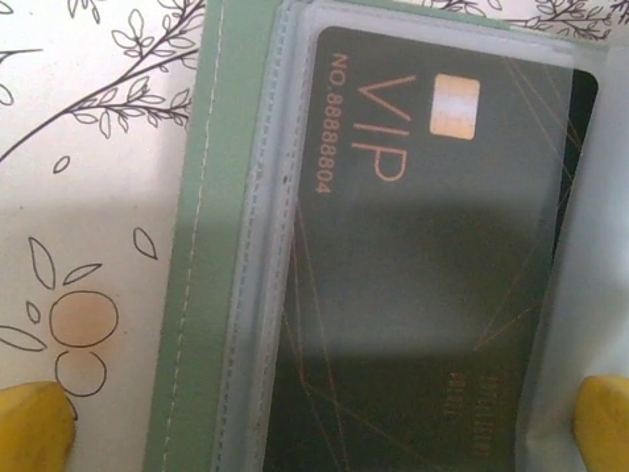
The z-distance from the camera to the spot at pixel (623, 177) is 9.3 centimetres.
In this image, the depth of the spot at pixel (74, 361) is roughly 9.7 centimetres.
The spot at pixel (77, 36) is at a depth of 9.8 centimetres.
Relative to the camera, the black VIP card at (413, 293) sits at a depth of 9.4 centimetres.
The spot at pixel (7, 324) has a depth from the camera of 9.6 centimetres.
From where the picture was taken, the spot at pixel (467, 198) is about 9.4 centimetres away.
Taking depth into account, the spot at pixel (74, 361) and the black VIP card at (413, 293) are 6.5 centimetres apart.
